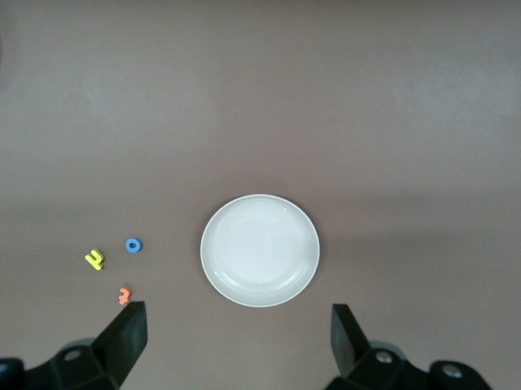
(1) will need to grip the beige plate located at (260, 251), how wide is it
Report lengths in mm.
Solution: 201 mm
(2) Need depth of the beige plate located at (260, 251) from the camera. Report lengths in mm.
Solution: 544 mm
